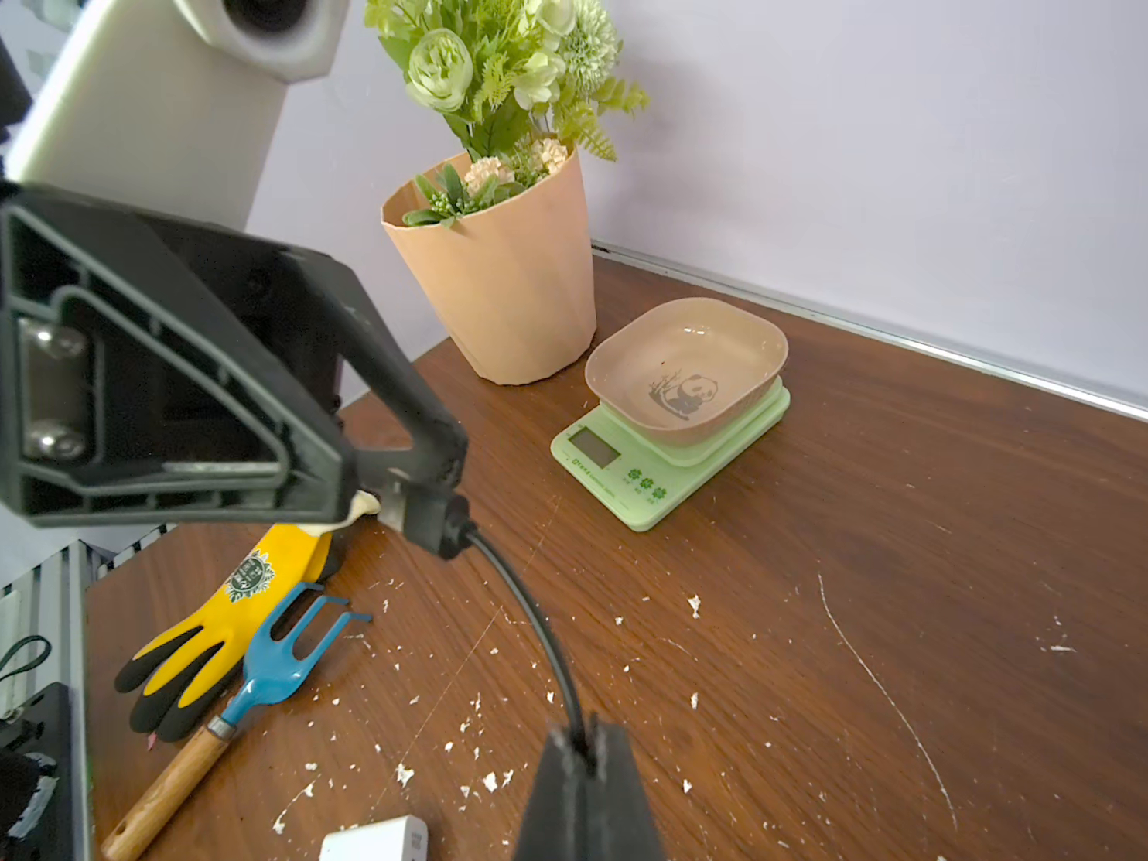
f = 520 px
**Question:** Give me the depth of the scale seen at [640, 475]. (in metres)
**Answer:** around 0.426 m

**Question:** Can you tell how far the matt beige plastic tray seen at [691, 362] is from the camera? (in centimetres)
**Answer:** around 47.8 cm

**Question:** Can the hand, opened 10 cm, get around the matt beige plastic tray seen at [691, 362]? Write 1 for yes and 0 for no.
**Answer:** 0

